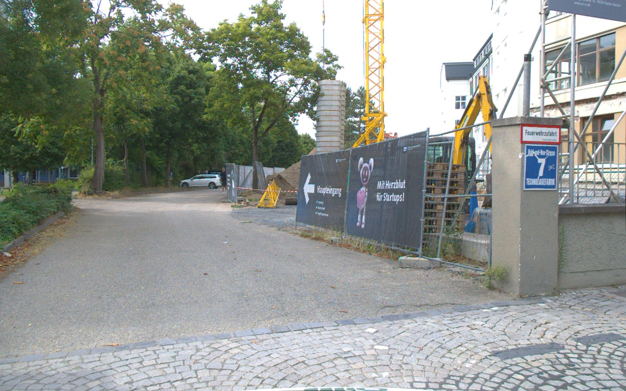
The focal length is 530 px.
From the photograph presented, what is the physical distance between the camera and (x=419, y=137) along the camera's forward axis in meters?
8.35

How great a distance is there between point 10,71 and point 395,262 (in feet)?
33.0

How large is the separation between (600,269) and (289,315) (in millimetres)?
3935

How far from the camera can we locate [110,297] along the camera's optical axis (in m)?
6.43

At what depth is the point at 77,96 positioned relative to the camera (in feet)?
60.9

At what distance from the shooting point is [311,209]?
13.8 m

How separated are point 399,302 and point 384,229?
356 centimetres

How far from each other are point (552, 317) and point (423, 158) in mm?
3319

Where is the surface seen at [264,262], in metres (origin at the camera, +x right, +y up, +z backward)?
(-0.91, -1.14, -8.98)

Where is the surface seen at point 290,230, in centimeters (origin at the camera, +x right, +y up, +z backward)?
(-76, -102, -1469)

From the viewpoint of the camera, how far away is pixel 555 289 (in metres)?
6.11

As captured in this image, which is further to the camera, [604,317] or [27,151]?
[27,151]

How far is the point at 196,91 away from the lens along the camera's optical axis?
41.5m

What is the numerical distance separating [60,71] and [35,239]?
19.9 feet

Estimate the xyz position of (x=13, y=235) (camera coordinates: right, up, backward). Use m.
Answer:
(-5.78, -0.79, -9.99)

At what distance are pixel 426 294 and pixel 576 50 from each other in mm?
3724

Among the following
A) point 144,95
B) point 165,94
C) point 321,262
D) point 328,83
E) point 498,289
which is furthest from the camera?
point 144,95

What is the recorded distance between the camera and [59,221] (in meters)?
15.8

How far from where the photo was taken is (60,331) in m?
5.01

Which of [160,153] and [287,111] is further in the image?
[160,153]

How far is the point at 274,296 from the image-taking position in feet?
21.1

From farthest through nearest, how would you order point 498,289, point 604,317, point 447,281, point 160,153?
point 160,153 > point 447,281 > point 498,289 > point 604,317

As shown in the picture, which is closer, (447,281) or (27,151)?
(447,281)
